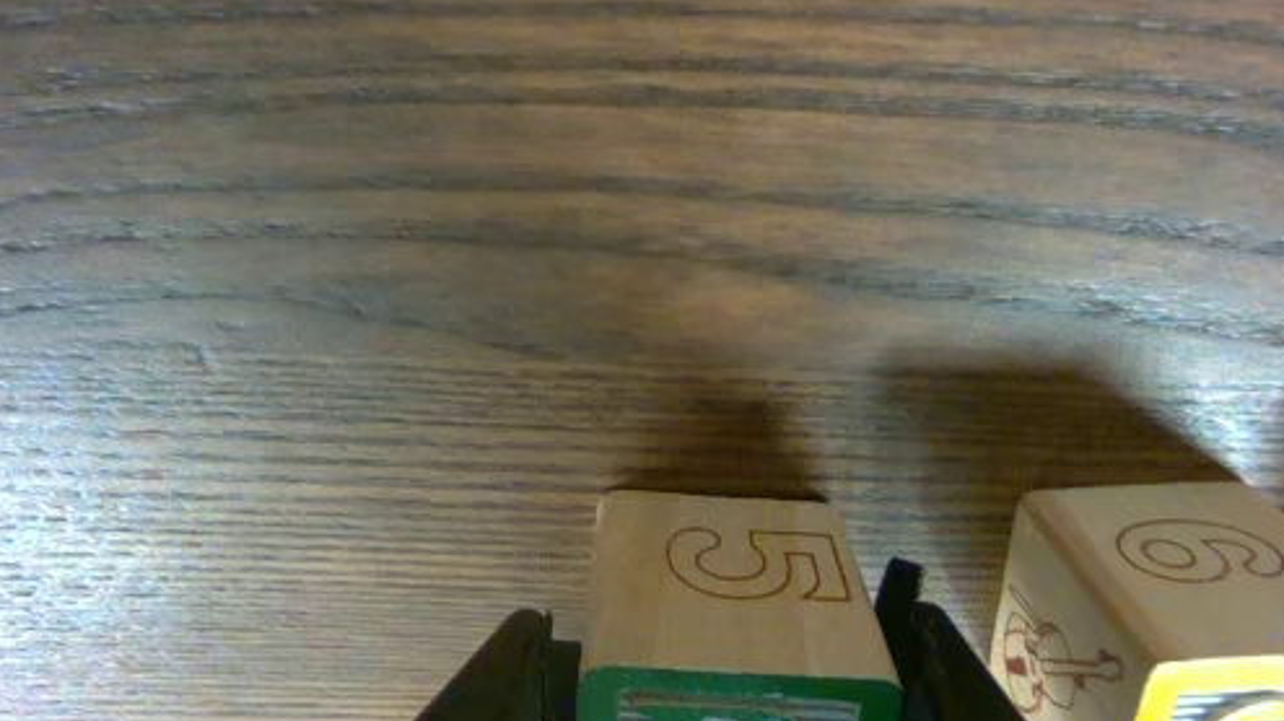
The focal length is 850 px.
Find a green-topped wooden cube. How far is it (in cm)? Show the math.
Position in the image: (740, 680)
Opposite edges: (584, 653), (892, 669)
Size in the image = sqrt((892 - 584)^2 + (669 - 653)^2) = 308 px
Actual size ≈ 2.8 cm
Distance = focal length * actual size / size in the image = 850 * 2.8 / 308 = 7.7 cm
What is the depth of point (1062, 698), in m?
0.096
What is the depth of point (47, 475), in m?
0.101
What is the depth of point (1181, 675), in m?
0.080
